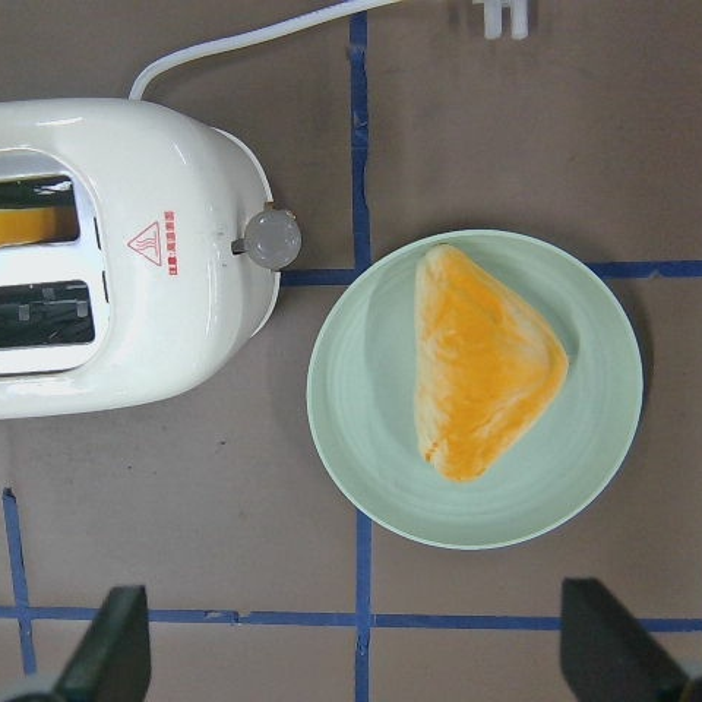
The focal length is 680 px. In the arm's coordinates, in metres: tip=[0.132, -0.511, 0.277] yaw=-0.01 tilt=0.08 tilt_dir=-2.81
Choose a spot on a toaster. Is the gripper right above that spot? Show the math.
Toaster: pixel (38, 256)
Going straight down, the gripper lands at: (353, 382)
Offset right in the picture: about -0.126 m
Offset up in the picture: about 0.082 m
Picture right, in the arm's axes = (cos(yaw), sin(yaw)) = (cos(-0.01), sin(-0.01)) = (1.000, -0.010)
Picture up, in the arm's axes = (-sin(yaw), cos(yaw)) = (0.010, 1.000)
Move = offset right * picture right + offset up * picture up = -0.126 * (1.000, -0.010) + 0.082 * (0.010, 1.000) = (-0.125, 0.083) m
New position = tip + move = (0.132, -0.511) + (-0.125, 0.083) = (0.007, -0.428) m
Distance to move = sqrt((-0.125)^2 + 0.083^2) = 0.150 m
Lined up (within 0.02 m)? 0.150 >= 0.02, so no
